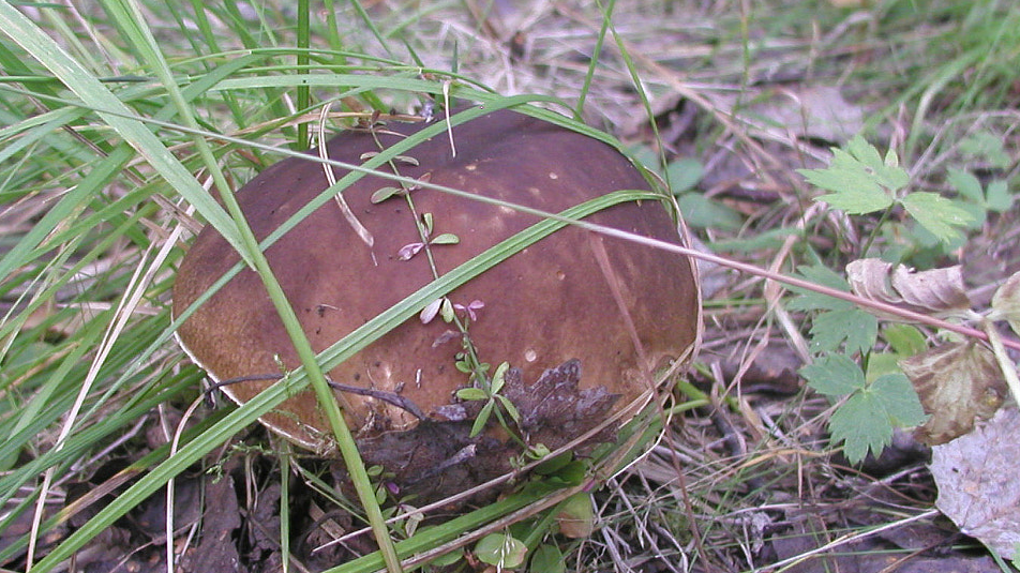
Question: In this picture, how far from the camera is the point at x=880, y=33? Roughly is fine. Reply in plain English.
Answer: 46cm from the camera.

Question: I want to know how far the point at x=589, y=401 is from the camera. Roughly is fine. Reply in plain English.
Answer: 26cm, roughly.

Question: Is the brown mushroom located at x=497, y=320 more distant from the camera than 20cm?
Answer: yes

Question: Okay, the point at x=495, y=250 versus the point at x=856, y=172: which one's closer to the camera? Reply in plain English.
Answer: The point at x=495, y=250 is closer to the camera.

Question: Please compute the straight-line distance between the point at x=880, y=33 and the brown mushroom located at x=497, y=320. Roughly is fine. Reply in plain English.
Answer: Somewhere around 28cm.

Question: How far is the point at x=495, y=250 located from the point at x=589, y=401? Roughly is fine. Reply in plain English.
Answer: I get 4cm.

